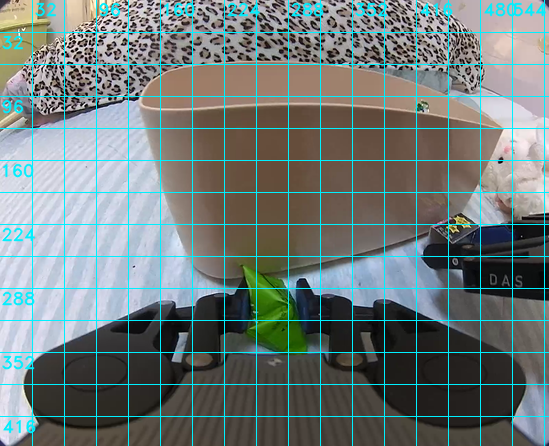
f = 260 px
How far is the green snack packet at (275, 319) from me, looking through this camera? 11.7 centimetres
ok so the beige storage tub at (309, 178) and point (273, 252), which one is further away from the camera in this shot point (273, 252)
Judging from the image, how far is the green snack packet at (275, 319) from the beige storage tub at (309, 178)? 6.8 centimetres
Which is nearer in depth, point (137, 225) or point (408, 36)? point (137, 225)
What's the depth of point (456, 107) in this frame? 20.9 centimetres
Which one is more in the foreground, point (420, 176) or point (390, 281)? point (420, 176)
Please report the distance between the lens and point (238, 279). 16.3 centimetres
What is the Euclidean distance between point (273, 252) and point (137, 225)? 12.3 centimetres
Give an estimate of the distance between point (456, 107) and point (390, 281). 21.0 centimetres
